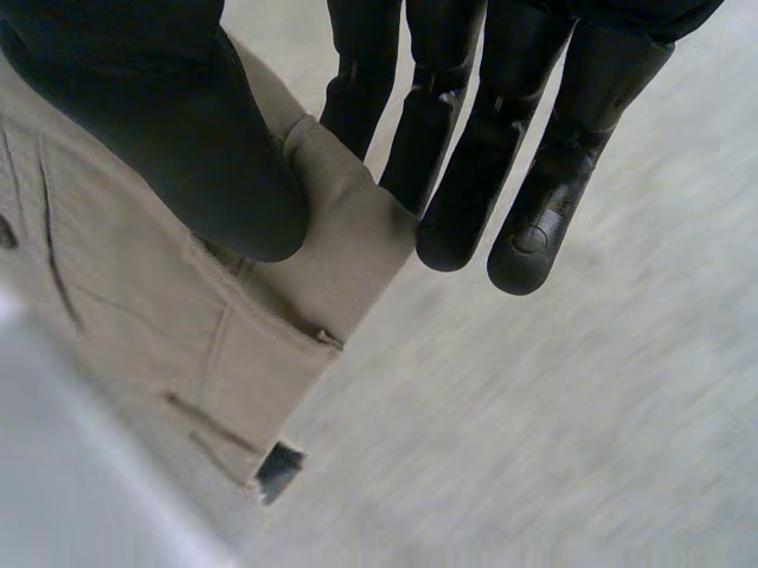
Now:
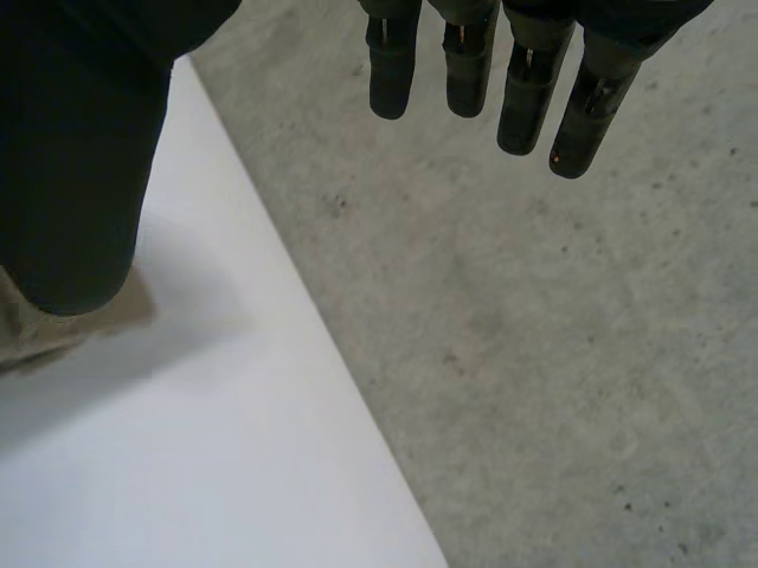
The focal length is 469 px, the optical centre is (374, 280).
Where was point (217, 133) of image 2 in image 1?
[139, 457]
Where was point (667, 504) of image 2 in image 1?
out of view
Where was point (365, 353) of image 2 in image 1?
out of view
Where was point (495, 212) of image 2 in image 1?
[387, 447]
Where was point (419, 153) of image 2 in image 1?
[311, 418]
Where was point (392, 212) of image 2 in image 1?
[304, 474]
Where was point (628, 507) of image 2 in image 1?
out of view
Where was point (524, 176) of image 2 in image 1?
[400, 411]
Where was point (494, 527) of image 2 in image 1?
out of view
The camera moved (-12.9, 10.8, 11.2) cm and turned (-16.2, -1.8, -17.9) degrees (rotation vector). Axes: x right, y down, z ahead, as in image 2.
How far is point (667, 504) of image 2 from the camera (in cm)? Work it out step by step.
Match in image 1: out of view, so can't triangulate
Depth ≈ 50.0 cm
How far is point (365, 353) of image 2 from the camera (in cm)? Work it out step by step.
Match in image 1: out of view, so can't triangulate
Depth ≈ 51.4 cm
